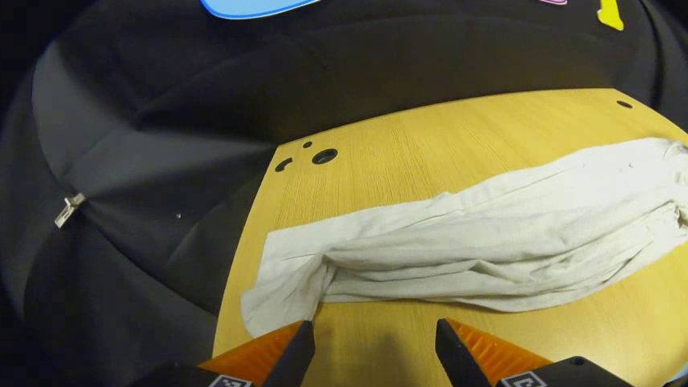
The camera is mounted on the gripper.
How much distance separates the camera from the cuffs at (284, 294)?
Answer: Roughly 10.1 inches.
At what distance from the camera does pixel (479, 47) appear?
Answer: Close to 15.6 inches.
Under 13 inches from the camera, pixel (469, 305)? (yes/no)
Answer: yes
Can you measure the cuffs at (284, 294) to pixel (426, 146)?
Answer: Looks like 14.5 inches.
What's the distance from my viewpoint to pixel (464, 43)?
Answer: The depth is 15.5 inches.
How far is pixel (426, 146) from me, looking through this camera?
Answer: Close to 17.7 inches.
